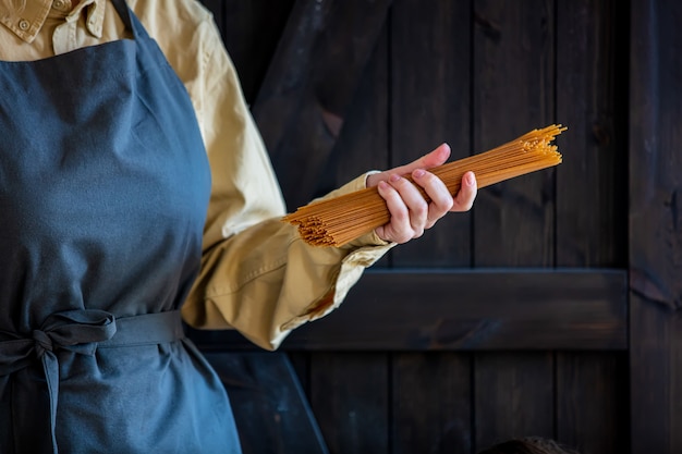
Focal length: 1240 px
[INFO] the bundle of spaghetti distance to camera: 1.064m.
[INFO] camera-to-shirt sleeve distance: 1.296m.
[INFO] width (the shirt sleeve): 0.170m.
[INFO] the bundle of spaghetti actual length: 0.244m.
